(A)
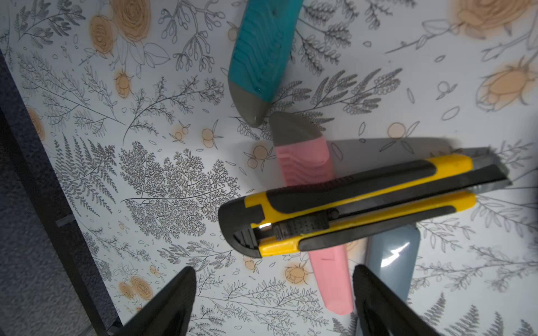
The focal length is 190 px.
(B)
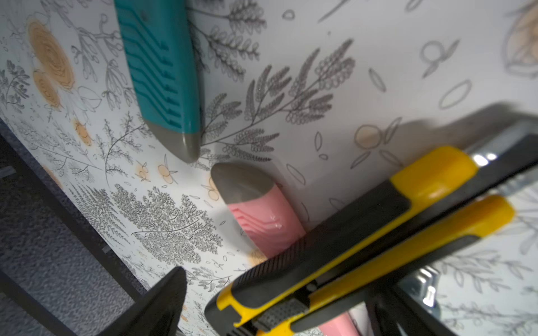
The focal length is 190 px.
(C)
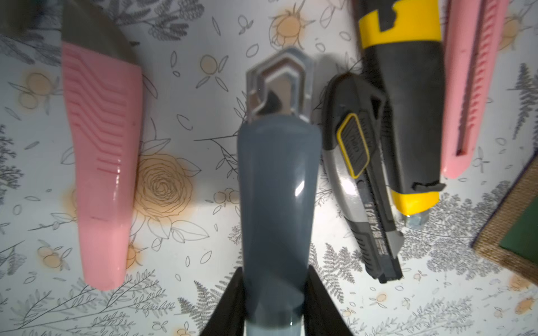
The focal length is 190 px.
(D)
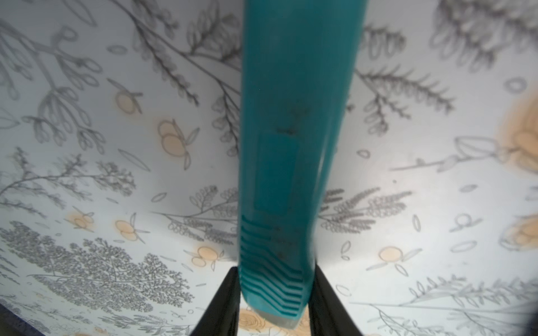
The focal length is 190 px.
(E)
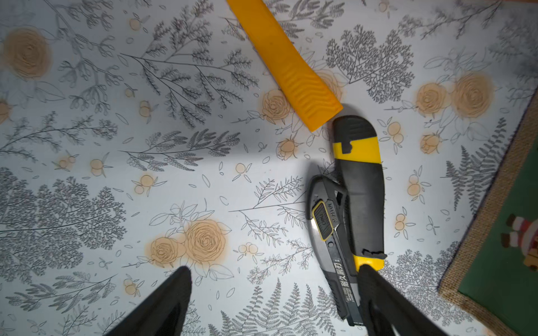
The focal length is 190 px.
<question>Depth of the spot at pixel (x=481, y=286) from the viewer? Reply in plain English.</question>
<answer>In this image, the depth of the spot at pixel (x=481, y=286) is roughly 7 inches.</answer>
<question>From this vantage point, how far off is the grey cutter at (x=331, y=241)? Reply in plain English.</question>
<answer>The estimated depth of the grey cutter at (x=331, y=241) from the camera is 7 inches.</answer>
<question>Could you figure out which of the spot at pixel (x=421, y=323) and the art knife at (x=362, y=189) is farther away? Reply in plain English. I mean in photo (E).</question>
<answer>Of the spot at pixel (x=421, y=323) and the art knife at (x=362, y=189), the more remote from the camera is the art knife at (x=362, y=189).</answer>
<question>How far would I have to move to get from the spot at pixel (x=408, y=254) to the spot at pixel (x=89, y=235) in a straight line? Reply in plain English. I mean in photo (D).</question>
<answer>The 3D distance between the spot at pixel (x=408, y=254) and the spot at pixel (x=89, y=235) comes to 7 inches.</answer>
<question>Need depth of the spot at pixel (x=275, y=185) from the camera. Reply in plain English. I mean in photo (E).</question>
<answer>Seen from the camera, the spot at pixel (x=275, y=185) lies at a depth of 7 inches.</answer>
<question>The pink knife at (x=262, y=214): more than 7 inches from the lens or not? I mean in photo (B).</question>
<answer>Nope</answer>
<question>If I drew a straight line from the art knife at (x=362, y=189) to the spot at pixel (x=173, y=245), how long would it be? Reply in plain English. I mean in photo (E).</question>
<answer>The straight-line distance between the art knife at (x=362, y=189) and the spot at pixel (x=173, y=245) is 7 inches.</answer>
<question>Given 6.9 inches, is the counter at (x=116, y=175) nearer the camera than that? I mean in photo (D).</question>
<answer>Yep</answer>
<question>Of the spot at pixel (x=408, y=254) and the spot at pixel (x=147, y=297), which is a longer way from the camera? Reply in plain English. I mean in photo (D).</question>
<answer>Between the spot at pixel (x=147, y=297) and the spot at pixel (x=408, y=254), the one that lies farther from the camera is the spot at pixel (x=147, y=297).</answer>
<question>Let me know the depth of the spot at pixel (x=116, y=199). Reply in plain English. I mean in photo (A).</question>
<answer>In camera coordinates, the spot at pixel (x=116, y=199) has a depth of 9 inches.</answer>
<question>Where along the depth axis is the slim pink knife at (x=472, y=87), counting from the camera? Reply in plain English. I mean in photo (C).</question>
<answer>The scene depth at the slim pink knife at (x=472, y=87) is 5 inches.</answer>
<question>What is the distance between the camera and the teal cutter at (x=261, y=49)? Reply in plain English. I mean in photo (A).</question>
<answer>The camera is separated from the teal cutter at (x=261, y=49) by 4 inches.</answer>
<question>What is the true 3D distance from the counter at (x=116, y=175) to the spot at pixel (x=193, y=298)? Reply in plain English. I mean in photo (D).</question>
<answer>A straight line from the counter at (x=116, y=175) to the spot at pixel (x=193, y=298) would be 4 inches long.</answer>
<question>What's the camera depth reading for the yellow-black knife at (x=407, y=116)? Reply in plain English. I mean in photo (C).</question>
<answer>From the lens, the yellow-black knife at (x=407, y=116) is about 4 inches away.</answer>
